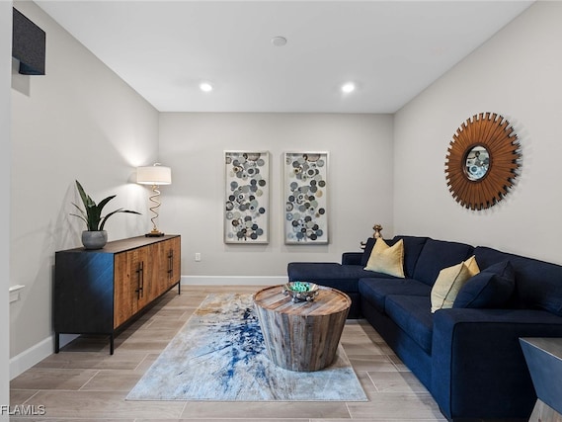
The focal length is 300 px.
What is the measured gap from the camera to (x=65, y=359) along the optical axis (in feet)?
8.06

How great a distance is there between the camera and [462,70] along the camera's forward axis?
115 inches

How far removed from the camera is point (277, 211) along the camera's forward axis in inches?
183

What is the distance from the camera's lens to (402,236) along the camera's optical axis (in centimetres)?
376

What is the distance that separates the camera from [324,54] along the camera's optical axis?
9.58ft

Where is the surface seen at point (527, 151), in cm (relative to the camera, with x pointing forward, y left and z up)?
(217, -183, 44)

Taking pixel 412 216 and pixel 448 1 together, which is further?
pixel 412 216

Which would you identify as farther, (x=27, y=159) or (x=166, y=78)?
(x=166, y=78)

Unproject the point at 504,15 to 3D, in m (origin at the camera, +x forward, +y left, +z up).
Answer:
(2.26, -1.72, 1.50)

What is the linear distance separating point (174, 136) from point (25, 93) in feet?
8.15

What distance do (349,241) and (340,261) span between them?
13.3 inches

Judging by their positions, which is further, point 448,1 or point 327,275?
point 327,275

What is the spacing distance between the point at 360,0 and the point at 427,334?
235 centimetres

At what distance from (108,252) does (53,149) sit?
3.13 ft

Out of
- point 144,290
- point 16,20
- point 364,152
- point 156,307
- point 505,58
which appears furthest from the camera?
point 364,152

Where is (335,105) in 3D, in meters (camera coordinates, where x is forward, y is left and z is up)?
(4.28, -0.78, 1.50)

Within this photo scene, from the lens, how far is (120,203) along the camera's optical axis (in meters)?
3.64

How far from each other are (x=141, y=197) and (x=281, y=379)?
315cm

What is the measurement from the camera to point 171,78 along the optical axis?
3.52 meters

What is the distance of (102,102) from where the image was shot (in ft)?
10.7

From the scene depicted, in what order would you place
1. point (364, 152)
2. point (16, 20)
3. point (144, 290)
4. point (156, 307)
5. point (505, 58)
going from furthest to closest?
point (364, 152) → point (156, 307) → point (144, 290) → point (505, 58) → point (16, 20)

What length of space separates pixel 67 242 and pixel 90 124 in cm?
118

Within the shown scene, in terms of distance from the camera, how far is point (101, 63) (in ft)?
10.5
